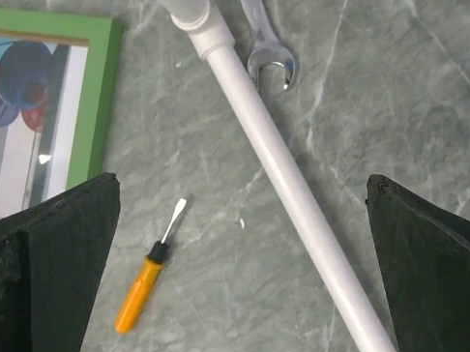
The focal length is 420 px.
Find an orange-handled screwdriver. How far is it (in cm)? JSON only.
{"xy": [160, 252], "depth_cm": 36.3}
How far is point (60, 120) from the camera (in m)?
0.402
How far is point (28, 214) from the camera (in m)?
0.102
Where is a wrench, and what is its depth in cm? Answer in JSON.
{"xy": [271, 53], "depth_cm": 36.3}
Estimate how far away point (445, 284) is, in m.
0.086
